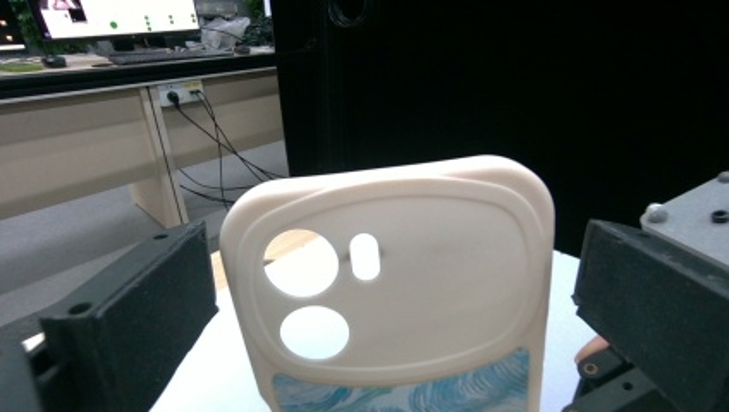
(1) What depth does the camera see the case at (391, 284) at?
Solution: 8.2 cm
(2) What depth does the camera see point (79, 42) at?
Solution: 145.2 cm
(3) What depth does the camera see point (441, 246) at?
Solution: 8.0 cm
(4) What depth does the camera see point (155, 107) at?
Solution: 140.2 cm
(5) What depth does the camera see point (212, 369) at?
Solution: 31.1 cm
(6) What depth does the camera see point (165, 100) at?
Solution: 141.1 cm
